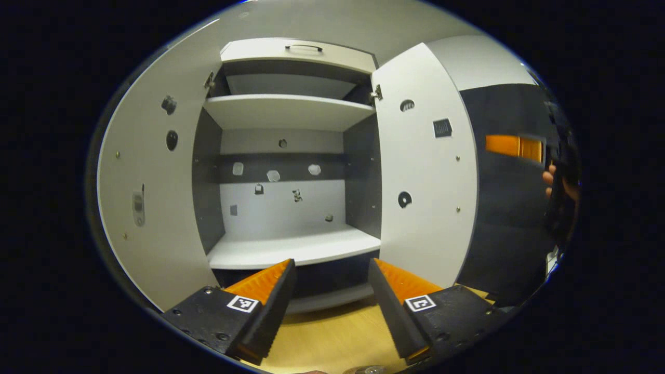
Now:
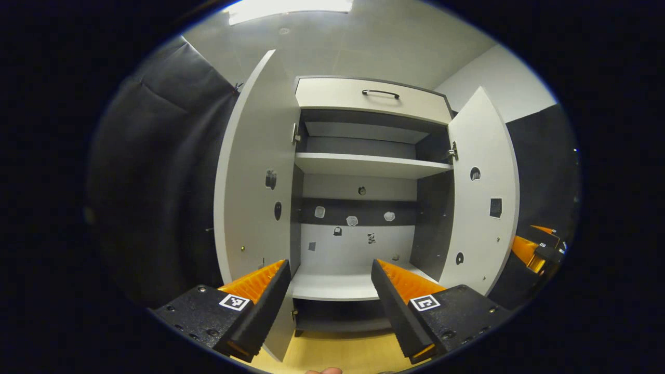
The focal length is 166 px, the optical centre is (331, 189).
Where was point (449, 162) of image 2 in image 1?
[372, 104]
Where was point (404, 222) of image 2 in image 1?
[332, 176]
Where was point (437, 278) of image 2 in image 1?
[379, 234]
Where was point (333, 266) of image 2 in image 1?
[261, 231]
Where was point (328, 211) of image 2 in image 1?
[246, 167]
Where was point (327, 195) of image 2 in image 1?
[246, 150]
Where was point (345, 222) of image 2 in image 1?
[266, 178]
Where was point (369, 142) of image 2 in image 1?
hidden
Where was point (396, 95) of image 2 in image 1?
[319, 48]
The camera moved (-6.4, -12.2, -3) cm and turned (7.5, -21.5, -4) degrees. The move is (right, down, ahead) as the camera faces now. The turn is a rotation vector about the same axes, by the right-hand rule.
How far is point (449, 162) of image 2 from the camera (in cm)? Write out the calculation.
Same point in image 1: (372, 104)
Lens distortion: too large to triangulate
Depth by eye ≈ 41.8 cm
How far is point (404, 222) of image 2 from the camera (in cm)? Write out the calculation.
Same point in image 1: (332, 176)
Lens distortion: too large to triangulate
Depth by eye ≈ 64.5 cm
